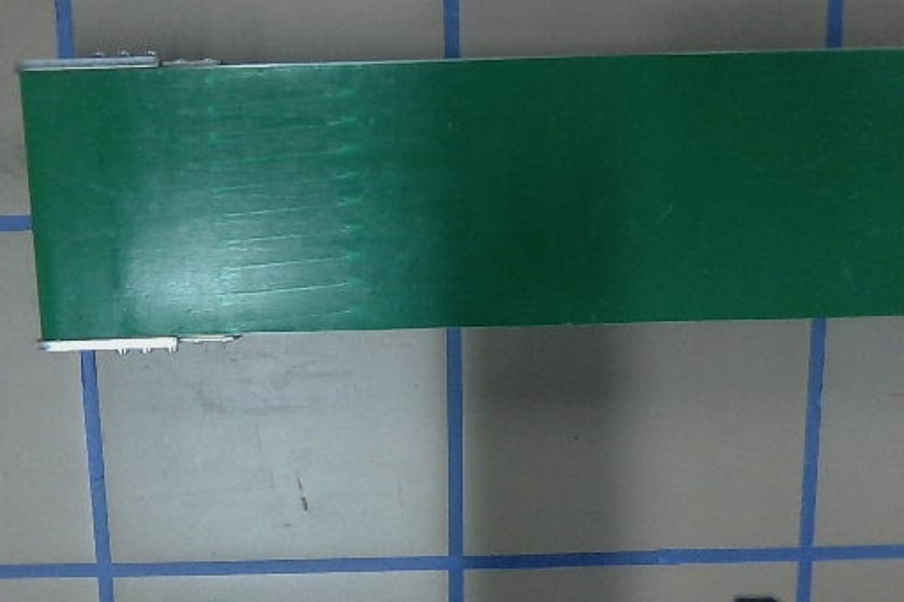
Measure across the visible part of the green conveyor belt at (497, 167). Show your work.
Physical span ≈ 14.5 cm
Opposite edges: (495, 60), (502, 323)
Span in the image = sqrt((502 - 495)^2 + (323 - 60)^2) = 263 px
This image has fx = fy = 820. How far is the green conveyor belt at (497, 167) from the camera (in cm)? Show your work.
Distance = focal length * physical span / span in the image = 820 * 14.5 / 263 = 45.2 cm
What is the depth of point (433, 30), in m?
0.52
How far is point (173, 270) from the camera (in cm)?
46.2
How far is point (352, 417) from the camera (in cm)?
54.8
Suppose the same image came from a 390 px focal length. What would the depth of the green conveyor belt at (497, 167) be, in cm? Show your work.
Distance = focal length * physical span / span in the image = 390 * 14.5 / 263 = 21.5 cm
